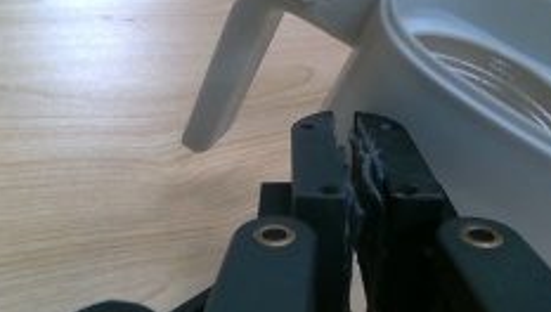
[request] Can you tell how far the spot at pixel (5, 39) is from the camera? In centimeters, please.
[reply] 21.0cm
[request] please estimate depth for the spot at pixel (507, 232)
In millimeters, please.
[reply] 71mm
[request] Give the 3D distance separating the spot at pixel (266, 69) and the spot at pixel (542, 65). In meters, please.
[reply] 0.138m
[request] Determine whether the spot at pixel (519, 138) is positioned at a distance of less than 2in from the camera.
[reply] no
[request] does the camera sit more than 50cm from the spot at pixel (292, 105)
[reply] no
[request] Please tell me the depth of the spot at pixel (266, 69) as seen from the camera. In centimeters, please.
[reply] 25.0cm
